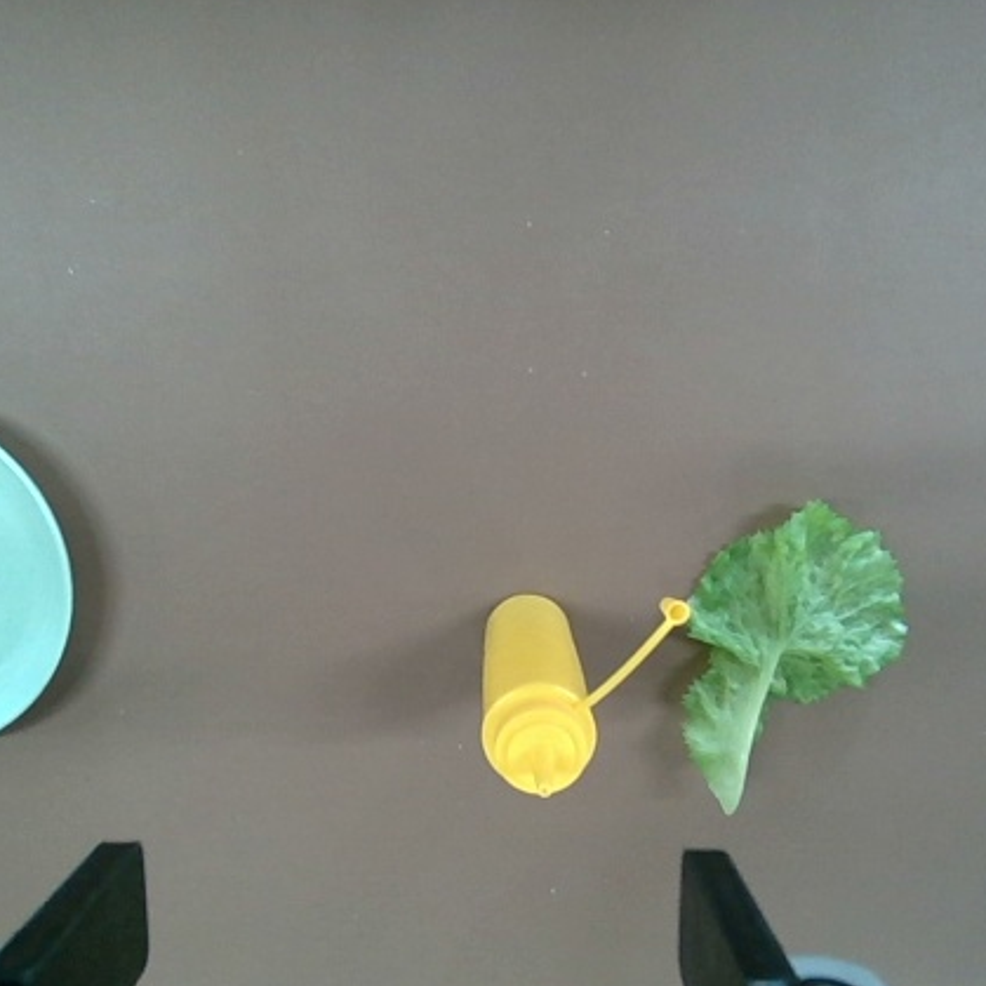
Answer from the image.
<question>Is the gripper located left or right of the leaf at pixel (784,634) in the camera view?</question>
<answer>Left</answer>
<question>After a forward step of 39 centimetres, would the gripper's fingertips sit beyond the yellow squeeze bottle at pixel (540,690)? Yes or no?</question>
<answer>Yes</answer>
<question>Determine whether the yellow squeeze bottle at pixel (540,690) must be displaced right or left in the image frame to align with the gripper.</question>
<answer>Left</answer>
